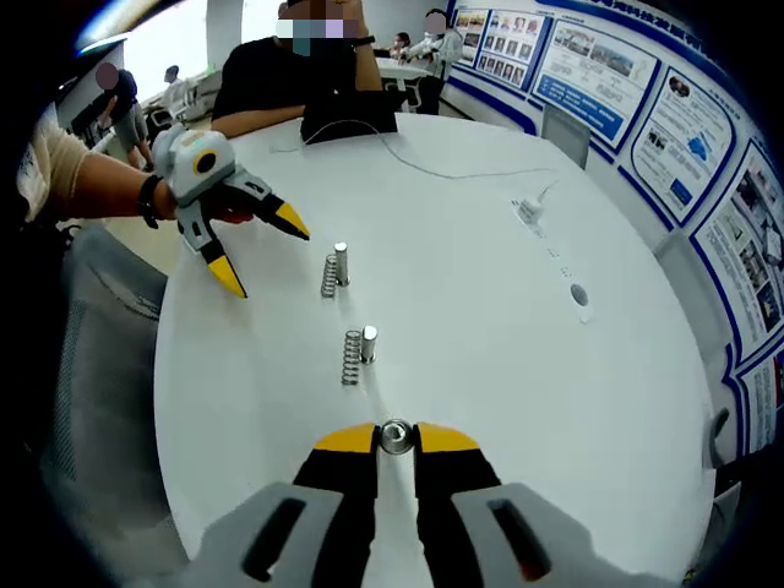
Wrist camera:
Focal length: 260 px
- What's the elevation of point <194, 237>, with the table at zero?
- Point <194, 237> is 8.3 cm above the table.
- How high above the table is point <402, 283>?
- Point <402, 283> is 0.0 cm above the table.
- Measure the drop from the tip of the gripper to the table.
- The fingertips are 10.3 cm off the table.
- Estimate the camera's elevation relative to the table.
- The lens's height over the table is 24.1 cm.
